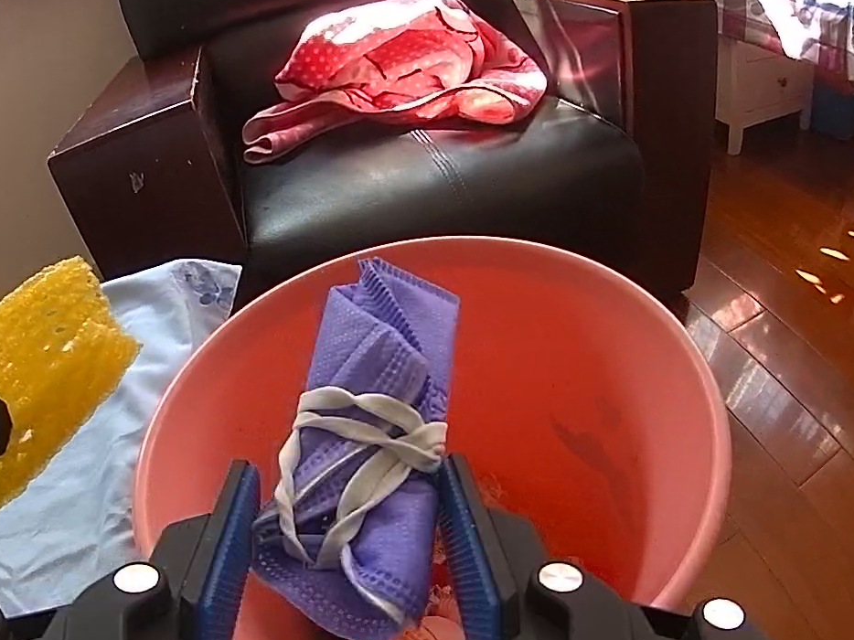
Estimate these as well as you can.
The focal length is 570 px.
To keep a napkin apart from the pink bin at (585, 415), which side of the photo, right or left, should it be placed on?
Answer:
Left
With pixel columns counted from the left edge, is the centre column minus the pink bin at (585, 415)'s column positive or negative?
Answer:
Negative
